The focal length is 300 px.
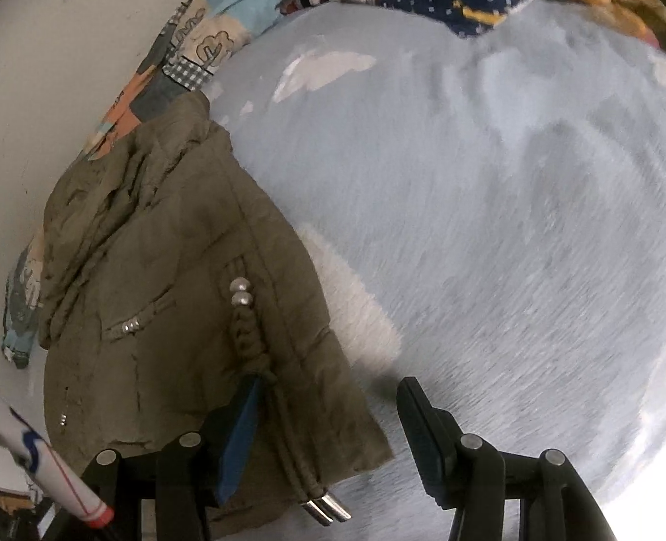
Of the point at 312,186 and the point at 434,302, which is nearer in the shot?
the point at 434,302

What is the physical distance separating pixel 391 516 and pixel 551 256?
0.145 meters

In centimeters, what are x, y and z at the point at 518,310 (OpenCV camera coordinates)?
(8.3, 1.5, 11.4)

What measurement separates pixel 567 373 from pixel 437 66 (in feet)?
0.826

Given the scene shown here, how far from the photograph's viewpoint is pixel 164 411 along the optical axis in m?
0.137

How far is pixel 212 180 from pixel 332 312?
13.5 cm

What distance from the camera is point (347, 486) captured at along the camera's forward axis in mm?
118

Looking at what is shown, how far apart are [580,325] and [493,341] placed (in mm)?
45

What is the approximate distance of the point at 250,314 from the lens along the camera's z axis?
0.131 m

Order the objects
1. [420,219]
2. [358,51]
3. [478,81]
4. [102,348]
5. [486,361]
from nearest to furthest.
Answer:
[486,361] → [420,219] → [478,81] → [102,348] → [358,51]

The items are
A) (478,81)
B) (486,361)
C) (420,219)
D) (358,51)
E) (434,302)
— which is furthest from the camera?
(358,51)

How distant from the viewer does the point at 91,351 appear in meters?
0.218

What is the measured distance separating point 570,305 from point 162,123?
1.565 feet

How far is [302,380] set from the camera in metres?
0.110

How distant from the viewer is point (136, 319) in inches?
7.50

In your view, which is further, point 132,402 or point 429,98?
point 429,98

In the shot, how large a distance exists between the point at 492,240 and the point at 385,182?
7.3 cm

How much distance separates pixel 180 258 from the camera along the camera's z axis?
18.4 centimetres

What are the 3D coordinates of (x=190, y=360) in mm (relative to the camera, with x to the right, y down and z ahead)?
(-74, 46, 138)

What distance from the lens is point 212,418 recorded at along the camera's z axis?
0.264ft

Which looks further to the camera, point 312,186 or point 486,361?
point 312,186

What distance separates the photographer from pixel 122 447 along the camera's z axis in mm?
145

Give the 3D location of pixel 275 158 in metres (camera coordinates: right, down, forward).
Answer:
(-0.048, -0.097, 0.243)
